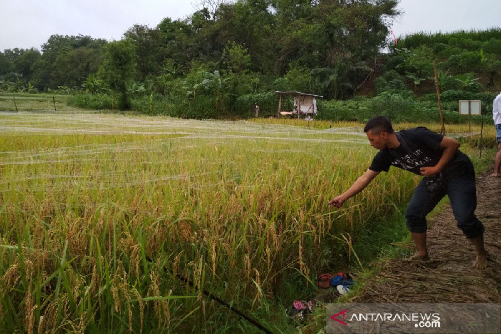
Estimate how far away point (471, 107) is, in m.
6.44
